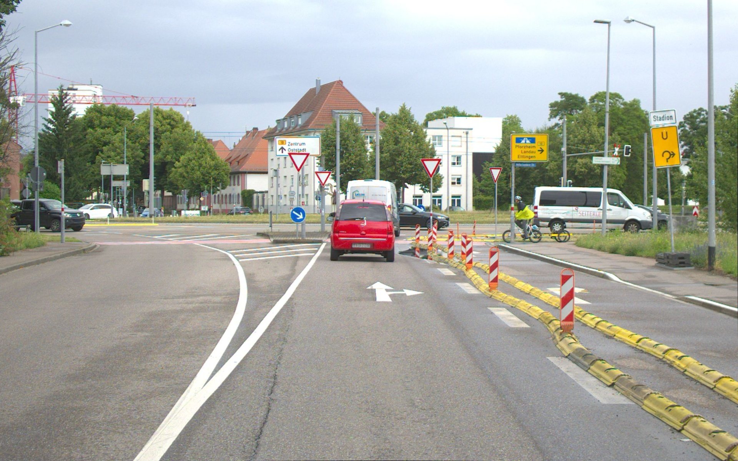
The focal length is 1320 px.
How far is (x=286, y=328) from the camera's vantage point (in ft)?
51.1

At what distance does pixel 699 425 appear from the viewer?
8468mm

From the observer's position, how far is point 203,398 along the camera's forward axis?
33.5ft

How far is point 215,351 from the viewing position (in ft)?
44.2

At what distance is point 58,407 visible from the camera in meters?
9.91

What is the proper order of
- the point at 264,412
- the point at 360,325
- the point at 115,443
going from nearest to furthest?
the point at 115,443 < the point at 264,412 < the point at 360,325

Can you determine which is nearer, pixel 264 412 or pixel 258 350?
pixel 264 412

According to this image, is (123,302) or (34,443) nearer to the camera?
(34,443)

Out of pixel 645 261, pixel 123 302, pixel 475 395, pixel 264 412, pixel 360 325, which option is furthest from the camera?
pixel 645 261

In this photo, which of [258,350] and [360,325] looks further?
[360,325]

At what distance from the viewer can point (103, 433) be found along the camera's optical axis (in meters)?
8.75

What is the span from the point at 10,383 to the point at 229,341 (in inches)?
133

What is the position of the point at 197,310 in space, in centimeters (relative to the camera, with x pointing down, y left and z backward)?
(118, 237, -1843)

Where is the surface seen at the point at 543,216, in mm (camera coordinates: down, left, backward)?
(-391, -7213, -53792)

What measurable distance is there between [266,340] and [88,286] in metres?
11.4

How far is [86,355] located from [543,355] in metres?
4.62

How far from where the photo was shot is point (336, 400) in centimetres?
995

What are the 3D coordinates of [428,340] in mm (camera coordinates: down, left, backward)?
(1245, -673, -14393)

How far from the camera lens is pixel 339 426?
8.87 meters

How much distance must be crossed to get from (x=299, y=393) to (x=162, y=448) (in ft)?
7.49

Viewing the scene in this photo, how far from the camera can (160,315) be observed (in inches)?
706

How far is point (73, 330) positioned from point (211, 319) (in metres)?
1.83

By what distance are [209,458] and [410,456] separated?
120 cm
